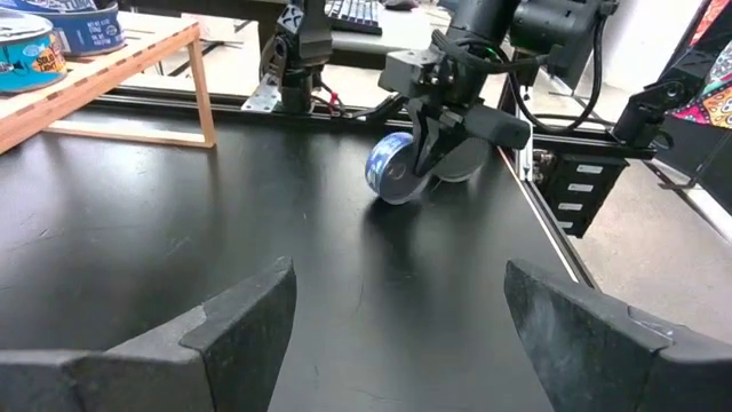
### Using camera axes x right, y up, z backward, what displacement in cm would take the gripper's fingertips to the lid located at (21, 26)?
(-25.0, 14.5, -14.4)

